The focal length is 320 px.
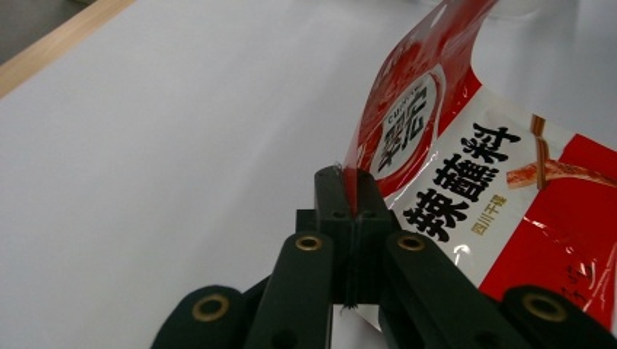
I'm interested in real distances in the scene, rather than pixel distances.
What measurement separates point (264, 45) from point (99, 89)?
0.136 meters

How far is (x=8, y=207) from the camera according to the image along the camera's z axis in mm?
195

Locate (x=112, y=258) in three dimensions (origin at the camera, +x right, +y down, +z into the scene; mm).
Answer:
(-107, 46, 172)

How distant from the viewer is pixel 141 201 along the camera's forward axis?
0.624ft

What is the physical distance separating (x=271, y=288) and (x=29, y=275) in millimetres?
184

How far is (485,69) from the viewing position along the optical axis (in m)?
0.229

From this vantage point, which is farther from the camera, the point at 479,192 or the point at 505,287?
the point at 479,192

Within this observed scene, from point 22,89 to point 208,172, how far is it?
0.194m

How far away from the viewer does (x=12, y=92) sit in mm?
256

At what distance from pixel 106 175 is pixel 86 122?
5.7 cm

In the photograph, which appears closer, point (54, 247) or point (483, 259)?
point (483, 259)

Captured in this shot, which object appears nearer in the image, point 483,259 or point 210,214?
point 483,259

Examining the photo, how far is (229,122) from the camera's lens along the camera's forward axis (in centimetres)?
22.0

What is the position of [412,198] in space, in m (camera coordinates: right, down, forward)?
(0.056, 0.013, 0.172)

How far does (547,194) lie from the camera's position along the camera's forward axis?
15.2cm

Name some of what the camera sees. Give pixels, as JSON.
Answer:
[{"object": "red film", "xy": [408, 109]}]

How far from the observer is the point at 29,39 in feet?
4.494

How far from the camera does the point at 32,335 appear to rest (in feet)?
0.503
